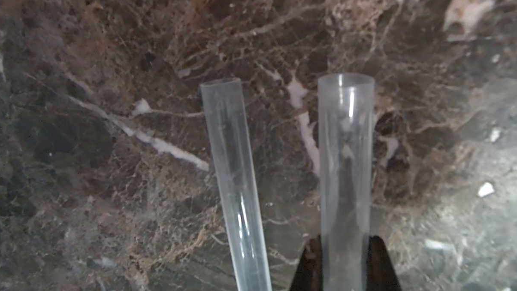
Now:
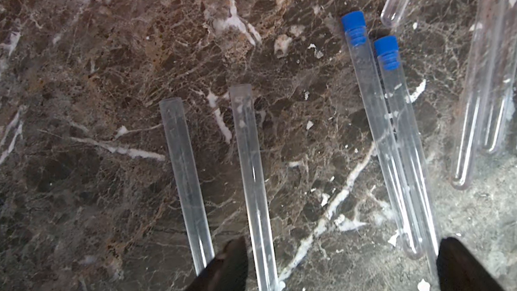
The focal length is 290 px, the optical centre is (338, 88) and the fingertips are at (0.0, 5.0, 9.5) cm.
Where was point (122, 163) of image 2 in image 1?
[144, 156]
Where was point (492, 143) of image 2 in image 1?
out of view
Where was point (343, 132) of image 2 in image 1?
out of view
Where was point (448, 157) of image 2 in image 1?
out of view
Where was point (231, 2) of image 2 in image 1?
out of view
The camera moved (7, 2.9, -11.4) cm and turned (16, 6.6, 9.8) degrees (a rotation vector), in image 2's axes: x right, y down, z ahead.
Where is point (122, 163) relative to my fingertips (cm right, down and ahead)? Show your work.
Match in image 1: (144, 156)
Lens distortion: small
Without the rotation = (144, 156) rotated by (-16, -6.6, -9.8) degrees = (84, 308)
Disparity in y = 308 - 163 = 145 px
Pixels from centre = 308 - 88 = 220 px
Depth = (focal length * move down - pixels from centre * move ahead) / disparity = (290 * 2.9 - 220 * (-11.4)) / 145 = (841 - (-2508)) / 145 = 3349 / 145 = 23.1 cm
Right of the camera ~ -17.3 cm
Down from the camera ~ 5.7 cm
From the fingertips = (right, down, depth) - fingertips = (-17.3, 5.7, 23.1) - (0.0, 5.0, 9.5) = (-17.3, 0.7, 13.6) cm
Would closing now pinch that exact spot? no
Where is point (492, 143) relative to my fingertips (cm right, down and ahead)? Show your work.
Match in image 1: out of view, so can't triangulate
Estimated depth ~ 19.5 cm
Right of the camera ~ 10.4 cm
Down from the camera ~ 3.5 cm
From the fingertips = (right, down, depth) - fingertips = (10.4, 3.5, 19.5) - (0.0, 5.0, 9.5) = (10.4, -1.5, 10.0) cm
Would closing now pinch that exact spot? no
